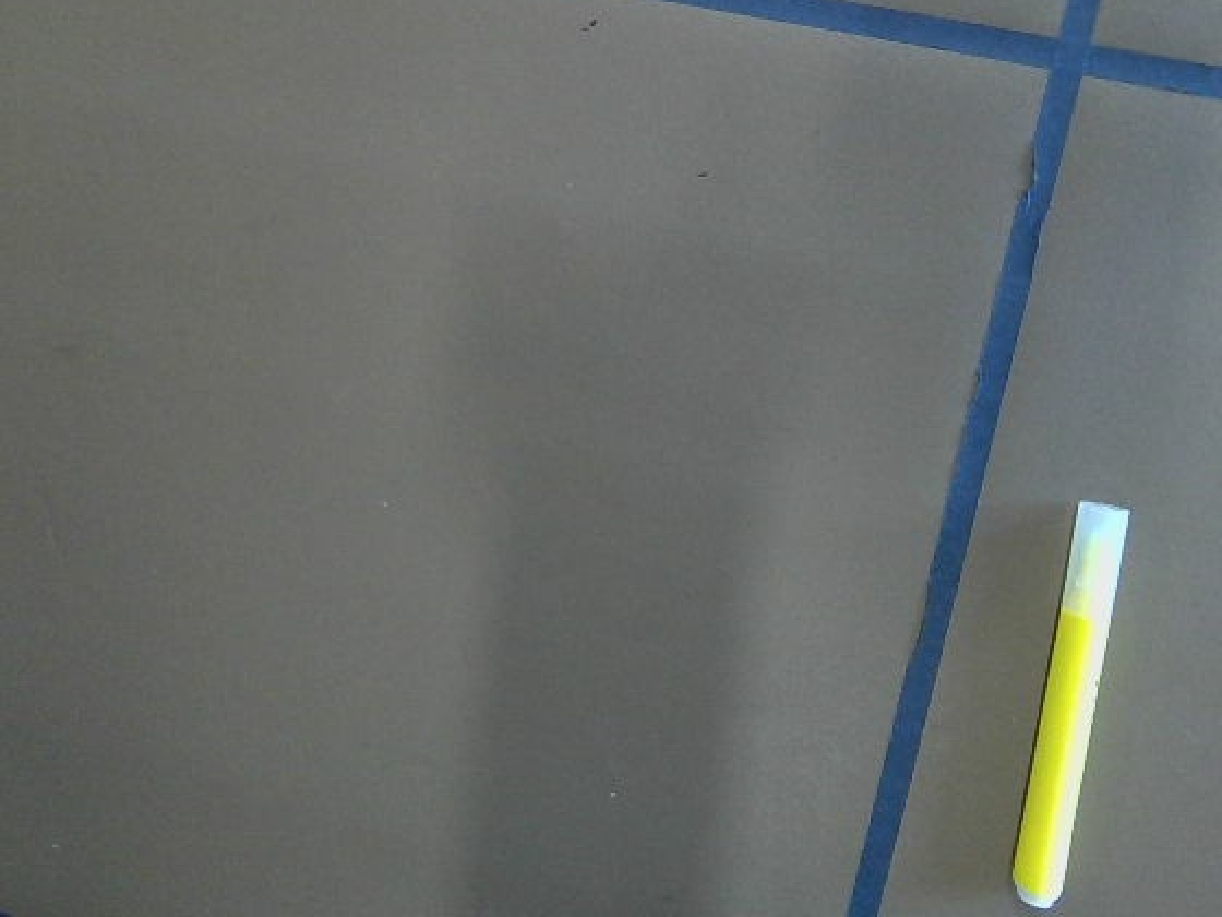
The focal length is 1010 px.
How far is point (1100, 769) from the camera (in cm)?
33.4
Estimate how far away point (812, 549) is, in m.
0.345
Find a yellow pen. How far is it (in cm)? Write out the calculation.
Position in the image: (1070, 699)
Endpoints: (1041, 700), (1094, 710)
Size in the image = √((1094 − 1041)² + (710 − 700)²) = 54 px
Actual size ≈ 1.7 cm
Depth = focal length × actual size / size in the image = 1010 × 1.7 / 54 = 31.8 cm
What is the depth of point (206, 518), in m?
0.375
